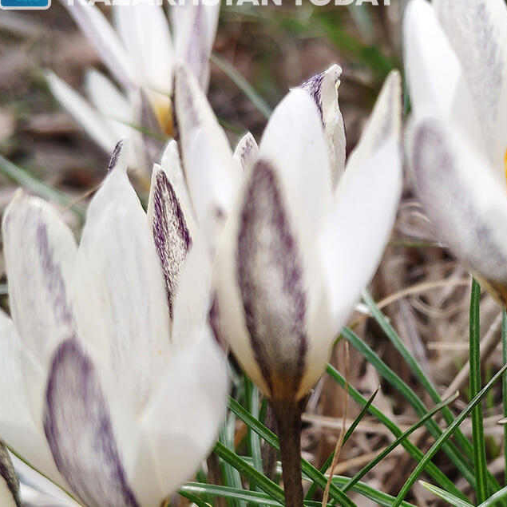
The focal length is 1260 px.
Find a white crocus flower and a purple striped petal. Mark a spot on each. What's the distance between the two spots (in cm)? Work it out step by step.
White crocus flower: pixel (290, 223), depth ~ 14.2 cm
Purple striped petal: pixel (271, 284), depth ~ 14.3 cm
Difference across the image ~ 0.7 cm
Depth difference = 14.3 - 14.2 = 0.1 cm
Straight-line distance = sqrt(difference across the image**2 + depth difference**2) = sqrt(0.7**2 + 0.1**2) = 0.7 cm
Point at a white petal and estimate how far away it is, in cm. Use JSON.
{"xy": [128, 285], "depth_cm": 15.2}
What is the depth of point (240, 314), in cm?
14.5
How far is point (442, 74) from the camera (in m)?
0.148
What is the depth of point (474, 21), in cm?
15.7
